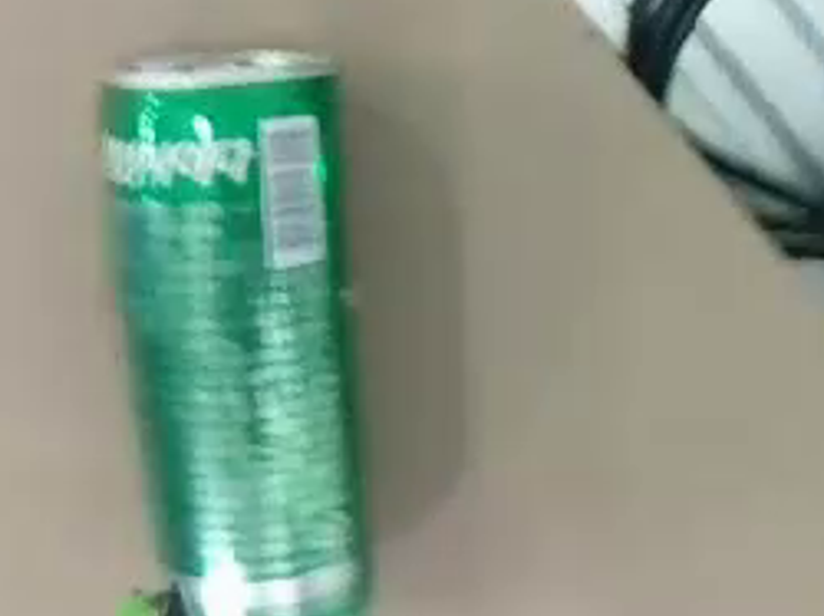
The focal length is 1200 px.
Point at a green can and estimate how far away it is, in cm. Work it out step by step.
Pixel: (225, 169)
Edges: (134, 364), (351, 349)
Size in pixels = sqrt((351 - 134)**2 + (364 - 349)**2) = 218 px
True size ~ 4.4 cm
Distance from the camera = focal length * true size / size in pixels = 1200 * 4.4 / 218 = 24.2 cm
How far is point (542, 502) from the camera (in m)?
0.28
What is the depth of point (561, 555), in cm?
28.7
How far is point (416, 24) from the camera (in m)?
0.26
